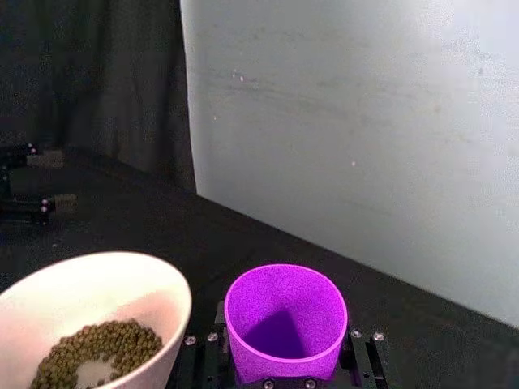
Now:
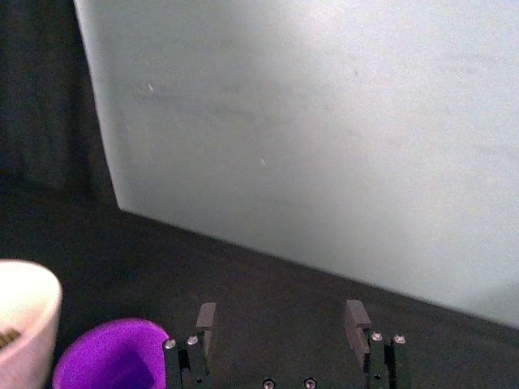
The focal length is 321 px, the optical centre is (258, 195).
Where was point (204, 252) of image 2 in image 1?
[305, 258]
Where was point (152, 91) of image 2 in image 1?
[242, 82]
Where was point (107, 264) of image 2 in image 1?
[209, 260]
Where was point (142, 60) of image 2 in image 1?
[235, 51]
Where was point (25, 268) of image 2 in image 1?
[153, 264]
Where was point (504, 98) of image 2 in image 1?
out of view
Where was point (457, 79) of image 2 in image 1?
out of view
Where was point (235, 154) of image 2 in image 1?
[324, 152]
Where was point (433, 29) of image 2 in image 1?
out of view
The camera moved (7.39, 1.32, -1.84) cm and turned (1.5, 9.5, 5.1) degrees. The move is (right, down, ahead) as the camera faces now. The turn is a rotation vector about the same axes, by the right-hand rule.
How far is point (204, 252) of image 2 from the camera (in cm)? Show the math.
In image 1: (305, 258)
Lens distortion: small
With the camera's turn undone = (305, 258) rotated by (-1.5, -9.5, -5.1) degrees = (257, 264)
Disparity in x = 257 - 204 = 53 px
Pixels from centre = 257 - 258 = -1 px
Depth = (focal length × move right - pixels from centre × move ahead) / disparity = (321 × 7.39 - (-1) × (-1.84)) / 53 = (2372.19 - 1.84) / 53 = 2370.35 / 53 = 44.7 cm
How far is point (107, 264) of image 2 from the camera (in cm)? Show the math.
In image 1: (209, 260)
Lens distortion: small
With the camera's turn undone = (209, 260) rotated by (-1.5, -9.5, -5.1) degrees = (159, 278)
Disparity in x = 159 - 107 = 52 px
Pixels from centre = 159 - 258 = -99 px
Depth = (focal length × move right - pixels from centre × move ahead) / disparity = (321 × 7.39 - (-99) × (-1.84)) / 52 = (2372.19 - 182.16) / 52 = 2190.03 / 52 = 42.1 cm
